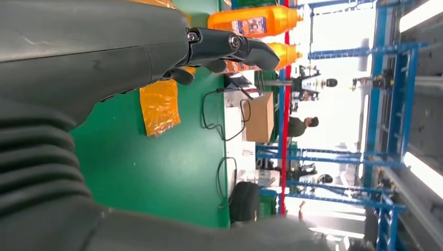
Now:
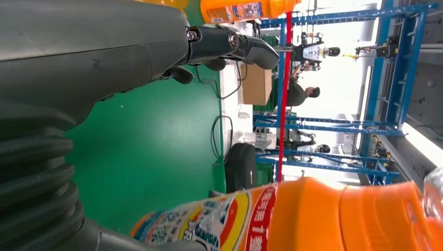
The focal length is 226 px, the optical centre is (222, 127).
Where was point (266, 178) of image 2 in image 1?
[269, 210]
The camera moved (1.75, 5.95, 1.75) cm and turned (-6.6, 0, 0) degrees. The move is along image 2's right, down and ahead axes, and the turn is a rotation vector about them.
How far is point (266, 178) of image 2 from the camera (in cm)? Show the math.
In image 1: (269, 210)
Lens distortion: small
Corrected for the turn = (269, 210) rotated by (6.6, 0, 0) degrees = (267, 182)
Parallax in y = 182 − 178 = 4 px, too small to triangulate
Depth ≈ 300.2 cm
